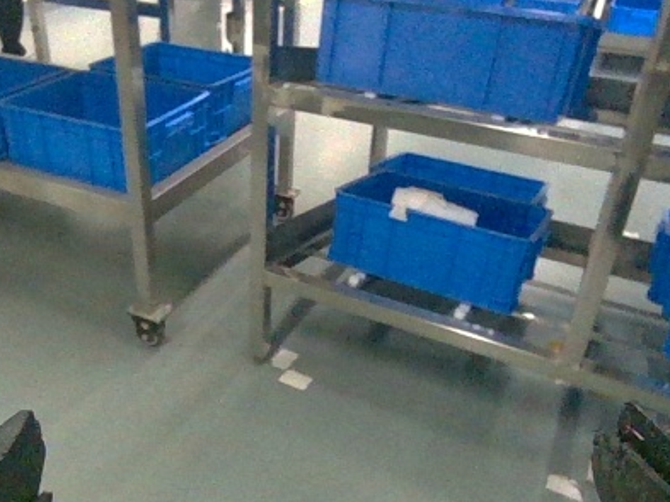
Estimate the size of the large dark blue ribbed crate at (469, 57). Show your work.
Actual size ≈ 46.6 cm
Edge pixels: (320, 39), (584, 72)
Size in pixels = √((584 - 320)² + (72 - 39)²) = 266 px
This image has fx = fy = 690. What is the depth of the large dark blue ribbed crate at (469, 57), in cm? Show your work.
Distance = focal length · actual size / size in pixels = 690 · 46.6 / 266 = 120.9 cm
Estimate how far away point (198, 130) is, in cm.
173.3
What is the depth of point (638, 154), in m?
1.048
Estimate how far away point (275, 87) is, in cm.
131.4
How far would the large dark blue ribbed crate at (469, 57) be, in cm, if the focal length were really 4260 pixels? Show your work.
Distance = focal length · actual size / size in pixels = 4260 · 46.6 / 266 = 746.3 cm
